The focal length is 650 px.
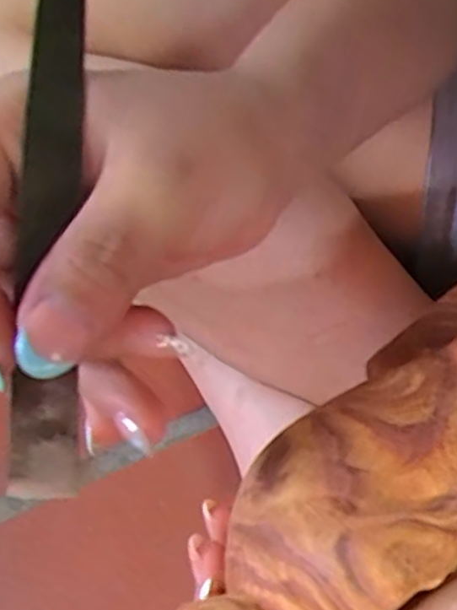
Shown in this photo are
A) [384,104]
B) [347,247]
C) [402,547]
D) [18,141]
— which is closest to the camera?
[402,547]

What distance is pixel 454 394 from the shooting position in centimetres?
19.7

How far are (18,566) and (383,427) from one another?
0.874 feet

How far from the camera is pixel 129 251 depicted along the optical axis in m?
0.163

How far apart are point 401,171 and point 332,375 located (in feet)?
0.396

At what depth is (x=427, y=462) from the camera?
180mm

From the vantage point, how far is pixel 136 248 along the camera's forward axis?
16.5 cm

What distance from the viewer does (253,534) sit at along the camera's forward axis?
0.548ft

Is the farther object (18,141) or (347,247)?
(347,247)

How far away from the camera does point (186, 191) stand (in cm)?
17.8

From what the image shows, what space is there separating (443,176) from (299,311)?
114mm

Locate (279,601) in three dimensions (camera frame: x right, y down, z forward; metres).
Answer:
(0.012, 0.073, 0.151)

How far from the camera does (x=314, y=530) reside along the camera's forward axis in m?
0.156

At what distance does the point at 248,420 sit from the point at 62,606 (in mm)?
144

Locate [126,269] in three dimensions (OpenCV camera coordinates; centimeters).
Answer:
(-2.3, -0.7, 16.2)

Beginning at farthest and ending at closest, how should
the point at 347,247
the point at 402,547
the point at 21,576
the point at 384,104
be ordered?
the point at 21,576 > the point at 347,247 > the point at 384,104 > the point at 402,547

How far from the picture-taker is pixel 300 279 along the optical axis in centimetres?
31.4

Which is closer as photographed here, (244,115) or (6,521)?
(244,115)

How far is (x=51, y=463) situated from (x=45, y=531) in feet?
0.804

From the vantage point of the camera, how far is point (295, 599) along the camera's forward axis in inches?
5.90

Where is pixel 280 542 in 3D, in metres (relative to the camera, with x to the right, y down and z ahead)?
(0.013, 0.060, 0.159)

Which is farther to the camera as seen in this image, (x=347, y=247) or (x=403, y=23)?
(x=347, y=247)
